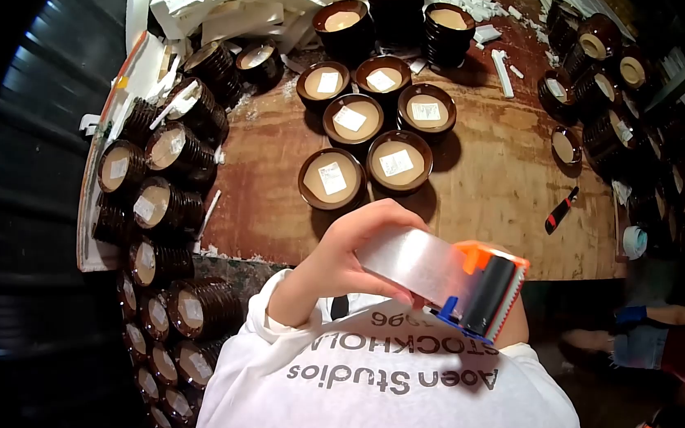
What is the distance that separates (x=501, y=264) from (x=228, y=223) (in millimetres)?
745

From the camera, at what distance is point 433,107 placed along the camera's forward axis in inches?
22.65

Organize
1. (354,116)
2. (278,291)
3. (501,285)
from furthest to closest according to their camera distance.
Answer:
(354,116), (278,291), (501,285)

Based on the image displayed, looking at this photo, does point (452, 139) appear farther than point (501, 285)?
Yes

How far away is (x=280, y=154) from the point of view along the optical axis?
72.6 centimetres

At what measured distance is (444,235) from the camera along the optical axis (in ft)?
2.040

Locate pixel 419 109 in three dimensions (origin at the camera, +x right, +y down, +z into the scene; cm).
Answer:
(19.2, -26.9, 58.2)

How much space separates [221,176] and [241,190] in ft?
0.327

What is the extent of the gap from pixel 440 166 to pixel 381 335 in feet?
1.730

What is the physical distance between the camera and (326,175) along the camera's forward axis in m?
0.593

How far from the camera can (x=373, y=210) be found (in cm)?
19.3

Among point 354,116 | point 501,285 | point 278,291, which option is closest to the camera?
point 501,285

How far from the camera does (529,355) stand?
0.783 ft

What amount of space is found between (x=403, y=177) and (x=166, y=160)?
2.009 feet

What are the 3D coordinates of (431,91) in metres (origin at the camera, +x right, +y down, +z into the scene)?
(0.212, -0.303, 0.535)

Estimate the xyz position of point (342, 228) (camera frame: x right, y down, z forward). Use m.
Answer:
(0.000, 0.011, 0.197)

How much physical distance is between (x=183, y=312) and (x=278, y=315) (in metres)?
0.445

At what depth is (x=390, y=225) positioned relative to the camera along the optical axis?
0.622 ft

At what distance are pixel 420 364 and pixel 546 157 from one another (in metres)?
0.779

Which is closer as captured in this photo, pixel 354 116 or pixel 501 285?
pixel 501 285

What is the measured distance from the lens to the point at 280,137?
740mm

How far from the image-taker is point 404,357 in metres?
0.210
